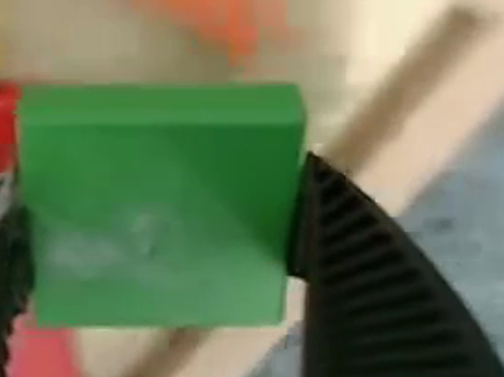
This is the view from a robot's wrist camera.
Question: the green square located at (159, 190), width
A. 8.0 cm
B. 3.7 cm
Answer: B

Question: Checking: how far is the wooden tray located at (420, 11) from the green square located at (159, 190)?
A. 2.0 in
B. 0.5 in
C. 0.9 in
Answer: A

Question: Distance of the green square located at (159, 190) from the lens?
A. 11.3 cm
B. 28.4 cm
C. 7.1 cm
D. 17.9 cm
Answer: A

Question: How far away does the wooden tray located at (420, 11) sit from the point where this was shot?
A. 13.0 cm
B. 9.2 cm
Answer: A

